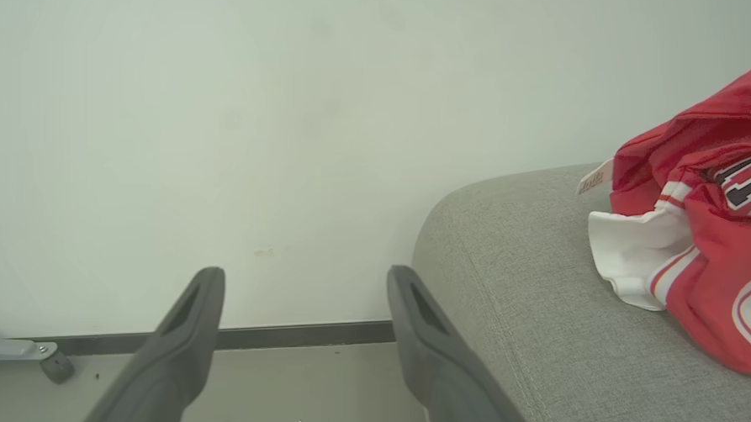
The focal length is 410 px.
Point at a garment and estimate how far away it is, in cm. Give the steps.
Position in the image: (733, 212)
Endpoints: (719, 92), (719, 361)
Size in the image = 361 - 92 = 269 px
Physical size ≈ 15.0 cm
Distance from the camera = focal length × physical size / size in the image = 410 × 15.0 / 269 = 22.9 cm
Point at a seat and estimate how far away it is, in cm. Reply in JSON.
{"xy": [539, 338], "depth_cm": 27.7}
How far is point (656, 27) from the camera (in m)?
0.448
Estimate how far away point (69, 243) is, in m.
0.687
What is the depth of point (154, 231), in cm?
66.2
